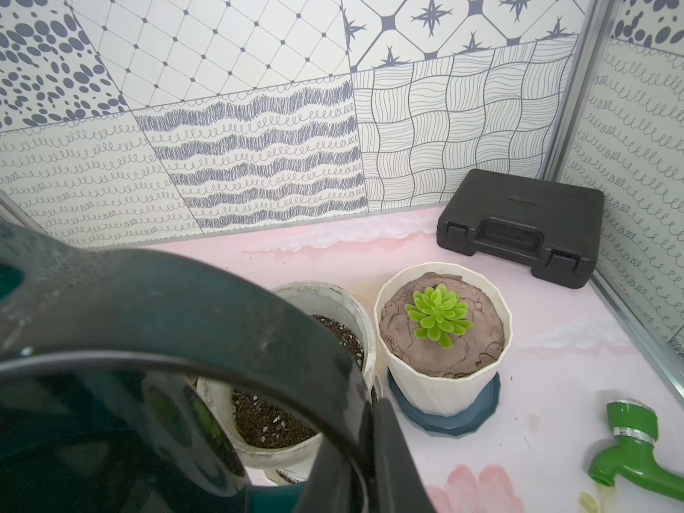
Depth estimate for pixel (655,435), please. Use inches. Just the number.
10.5

Which one is more in the foreground, the blue saucer @ (441,426) or the white fluted pot @ (441,390)?
white fluted pot

Distance of the green tap @ (632,453) relative to the succulent @ (439,317)? Use inches. Just the number.
8.7

how far away is the green tap @ (632,453) from the camera in this shot
Use inches. Just the number.
10.4

Pixel (390,65) or pixel (517,431): which one is farther away from the camera?
pixel (390,65)

